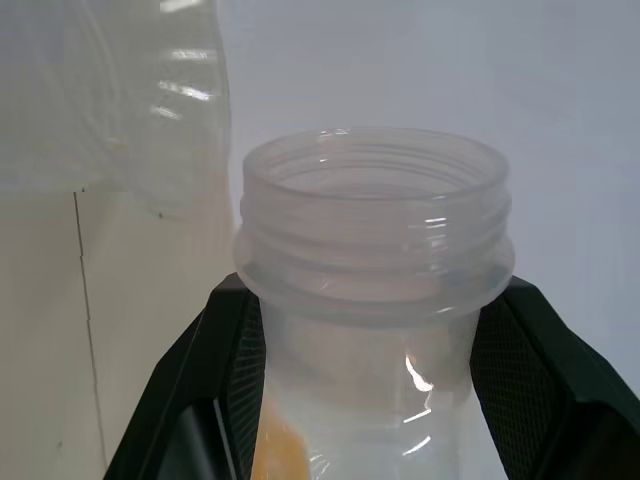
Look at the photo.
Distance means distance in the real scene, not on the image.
* **range the spot at pixel (237,308) to the spot at pixel (464,360):** 2 inches.
* **lens-to-spot at pixel (456,333) distance:** 3 inches.
* **range to the spot at pixel (464,360):** 3 inches.
* **spatial distance the spot at pixel (232,372) to the spot at pixel (514,452):** 2 inches.
* **camera range to the spot at pixel (237,308):** 3 inches.
* **camera depth of the spot at pixel (514,452):** 3 inches.
* **closest to lens, the spot at pixel (236,348) or the spot at pixel (446,381):** The spot at pixel (236,348).
